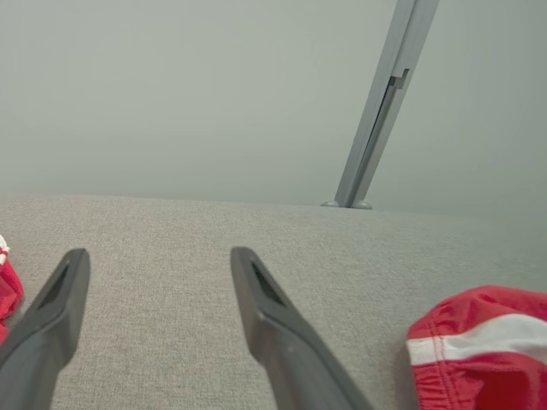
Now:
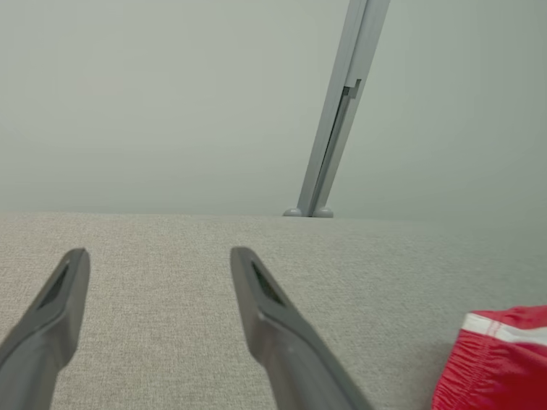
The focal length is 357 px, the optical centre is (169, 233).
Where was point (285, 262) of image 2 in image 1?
[333, 251]
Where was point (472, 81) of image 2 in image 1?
[526, 73]
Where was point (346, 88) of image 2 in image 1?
[392, 78]
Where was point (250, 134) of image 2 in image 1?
[290, 123]
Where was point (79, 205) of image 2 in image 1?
[115, 190]
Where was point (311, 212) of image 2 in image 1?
[350, 202]
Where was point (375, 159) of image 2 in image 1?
[419, 152]
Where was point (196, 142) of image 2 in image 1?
[234, 131]
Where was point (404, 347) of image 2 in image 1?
hidden
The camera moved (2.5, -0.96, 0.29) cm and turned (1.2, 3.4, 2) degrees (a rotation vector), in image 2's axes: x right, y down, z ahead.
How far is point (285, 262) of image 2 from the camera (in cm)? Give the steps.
Match in image 1: (333, 251)
Lens distortion: small
Without the rotation = (333, 251) rotated by (-1.2, -3.4, -2) degrees = (309, 253)
Shift in x = 309 - 285 = 24 px
Pixels from centre = 309 - 169 = 140 px
Depth = (focal length · move right - pixels from centre · move ahead) / shift = (357 · 2.5 - 140 · 0.29) / 24 = (892.5 - 40.6) / 24 = 851.9 / 24 = 35.5 cm
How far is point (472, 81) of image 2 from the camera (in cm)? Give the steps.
Match in image 1: (526, 73)
Lens distortion: too large to triangulate
Depth ≈ 63.5 cm
